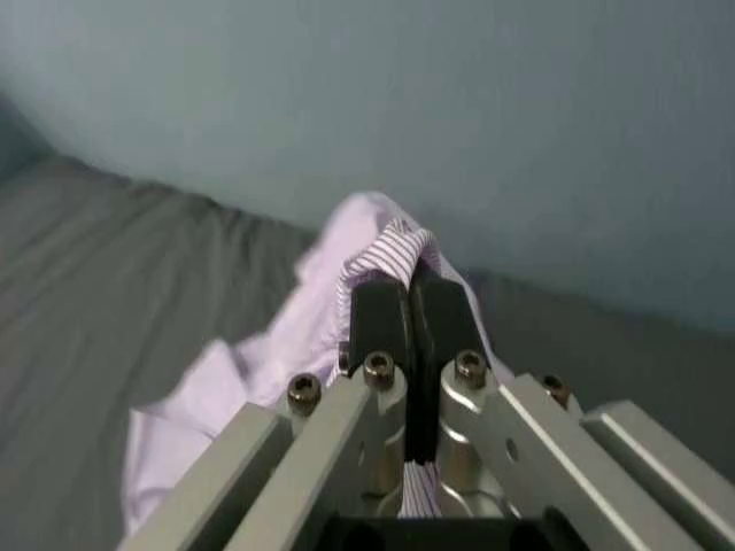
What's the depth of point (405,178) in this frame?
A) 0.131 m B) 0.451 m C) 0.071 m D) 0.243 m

B

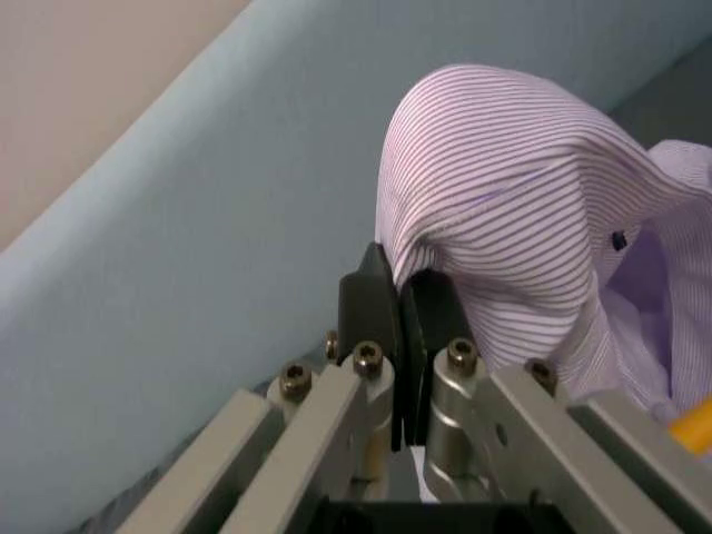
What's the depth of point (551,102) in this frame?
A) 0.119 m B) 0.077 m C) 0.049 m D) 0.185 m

A

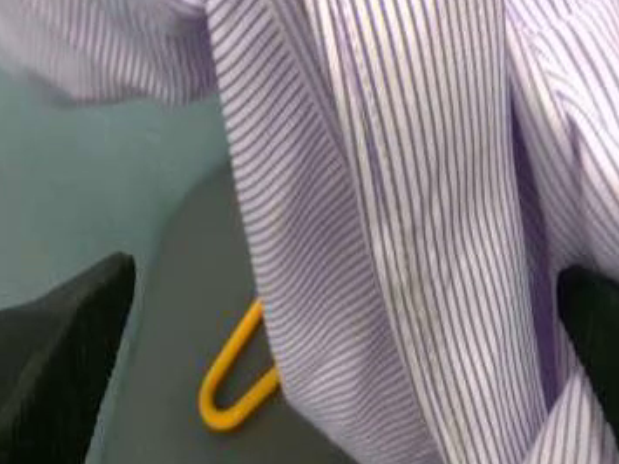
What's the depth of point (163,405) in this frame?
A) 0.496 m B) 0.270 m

A

